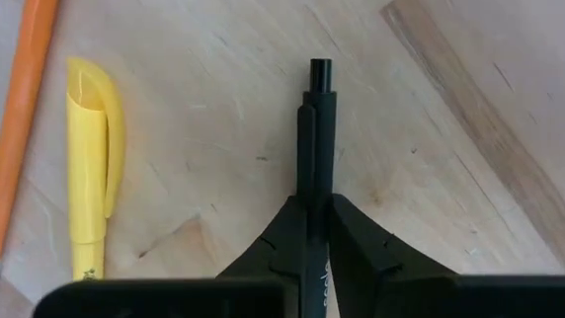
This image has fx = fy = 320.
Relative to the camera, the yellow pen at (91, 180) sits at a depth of 0.095 m.
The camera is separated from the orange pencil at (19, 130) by 0.092 m.
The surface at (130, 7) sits 0.080 m from the camera.
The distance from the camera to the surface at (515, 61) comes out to 0.075 m.
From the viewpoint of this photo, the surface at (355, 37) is 0.078 m away.
